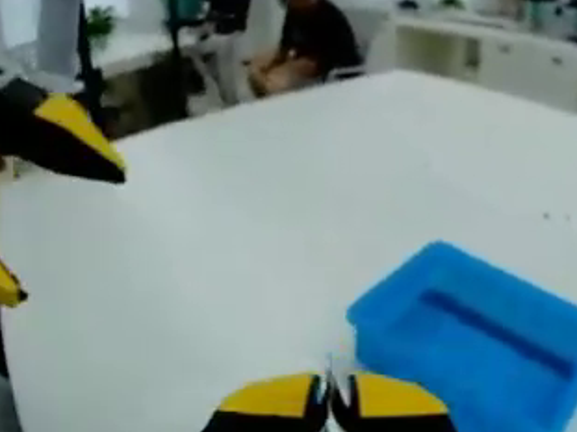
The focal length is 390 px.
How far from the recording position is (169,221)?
1.585 feet

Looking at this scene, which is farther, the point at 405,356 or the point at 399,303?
the point at 399,303

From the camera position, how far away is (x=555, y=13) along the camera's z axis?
3.496m

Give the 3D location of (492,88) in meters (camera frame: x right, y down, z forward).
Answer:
(1.395, -0.866, 2.333)

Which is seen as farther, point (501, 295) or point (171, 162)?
point (171, 162)

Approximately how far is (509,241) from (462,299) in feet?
0.445

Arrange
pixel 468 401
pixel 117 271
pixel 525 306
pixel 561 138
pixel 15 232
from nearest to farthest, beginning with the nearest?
pixel 468 401, pixel 525 306, pixel 117 271, pixel 15 232, pixel 561 138

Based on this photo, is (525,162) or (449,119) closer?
(525,162)

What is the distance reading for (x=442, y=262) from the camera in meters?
0.323

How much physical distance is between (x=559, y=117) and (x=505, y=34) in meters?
2.036

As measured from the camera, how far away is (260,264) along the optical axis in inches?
16.00

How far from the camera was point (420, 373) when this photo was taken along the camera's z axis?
0.766 ft

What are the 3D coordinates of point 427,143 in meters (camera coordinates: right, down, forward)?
(0.242, -0.125, 0.648)

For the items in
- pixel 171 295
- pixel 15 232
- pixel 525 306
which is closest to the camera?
pixel 525 306

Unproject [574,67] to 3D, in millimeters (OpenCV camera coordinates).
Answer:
(1724, -874, 1795)

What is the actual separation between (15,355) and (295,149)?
0.516m

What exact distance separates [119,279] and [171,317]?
9.0 cm

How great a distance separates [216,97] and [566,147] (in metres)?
1.976

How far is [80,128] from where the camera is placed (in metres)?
0.142

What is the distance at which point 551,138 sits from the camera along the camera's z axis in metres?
0.653

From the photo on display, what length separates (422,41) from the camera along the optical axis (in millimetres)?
3081

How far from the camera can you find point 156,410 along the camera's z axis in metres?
0.262

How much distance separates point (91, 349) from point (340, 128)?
1.874 ft
